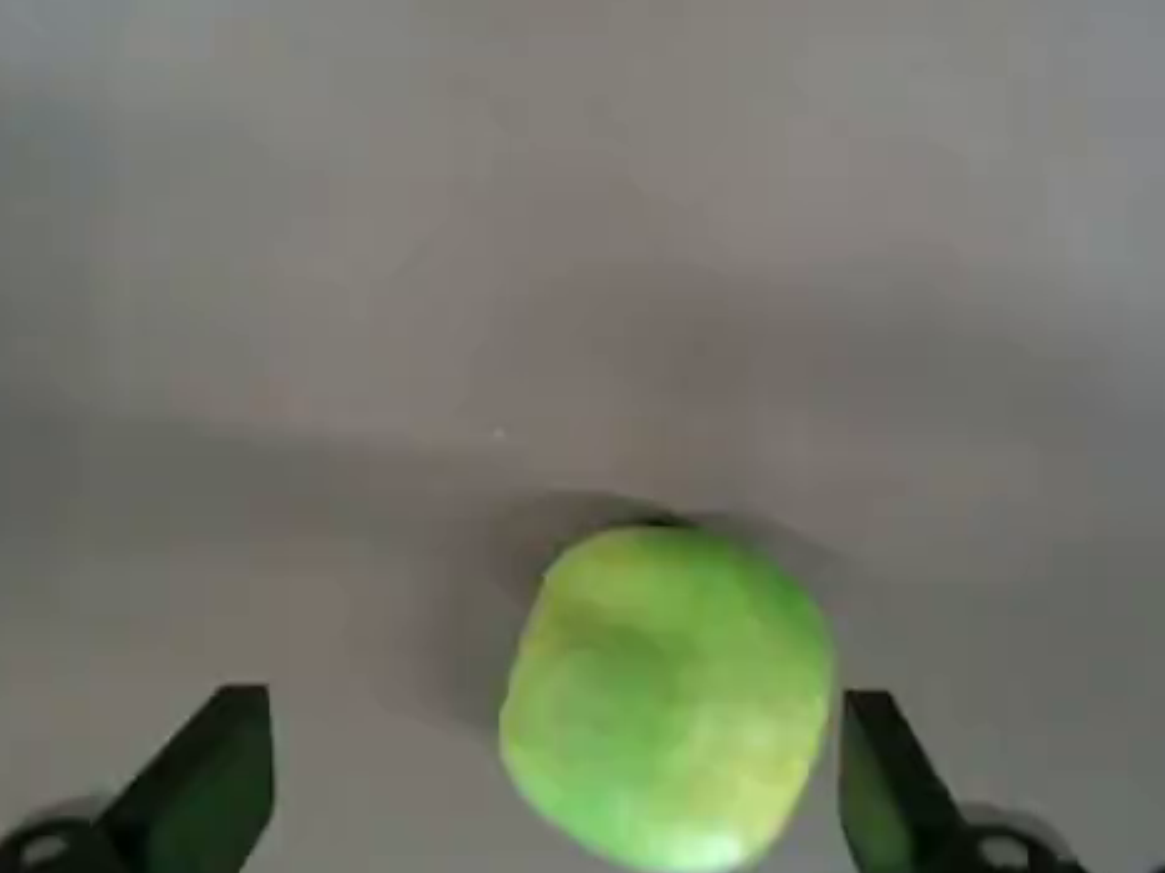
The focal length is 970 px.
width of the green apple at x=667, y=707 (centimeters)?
I'd estimate 7.0cm.

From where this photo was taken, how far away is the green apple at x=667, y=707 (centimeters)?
About 20.4cm from the camera.

